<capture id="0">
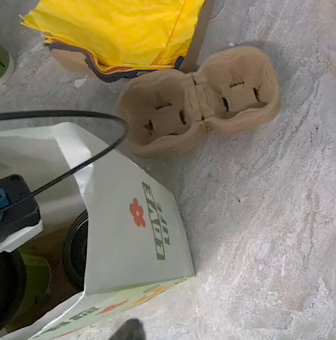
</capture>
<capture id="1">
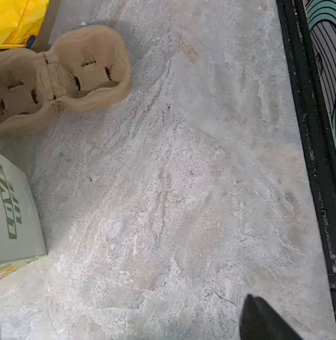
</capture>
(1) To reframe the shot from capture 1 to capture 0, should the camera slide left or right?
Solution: Left
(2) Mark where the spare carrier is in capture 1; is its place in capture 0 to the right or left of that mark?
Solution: Right
